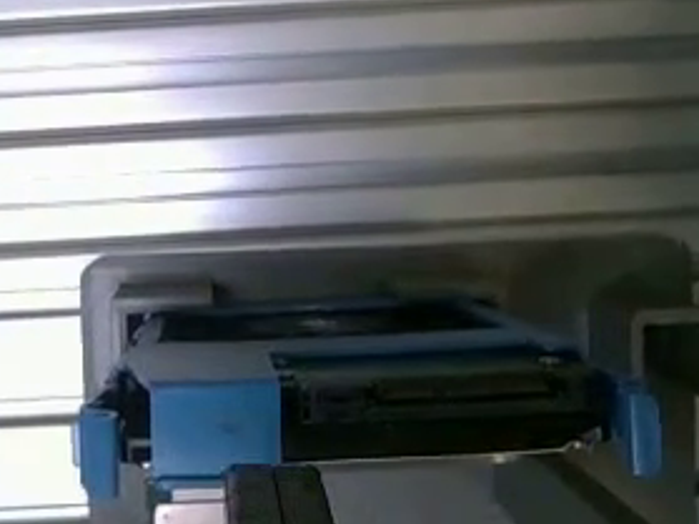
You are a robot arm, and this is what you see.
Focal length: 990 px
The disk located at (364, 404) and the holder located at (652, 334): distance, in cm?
17.0 centimeters
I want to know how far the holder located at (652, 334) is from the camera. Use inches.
13.6 inches
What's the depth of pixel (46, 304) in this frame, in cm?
34.6 centimeters
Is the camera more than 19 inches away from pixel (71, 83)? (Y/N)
N
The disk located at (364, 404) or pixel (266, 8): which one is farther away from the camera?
pixel (266, 8)
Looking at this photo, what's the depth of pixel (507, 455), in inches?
8.4 inches
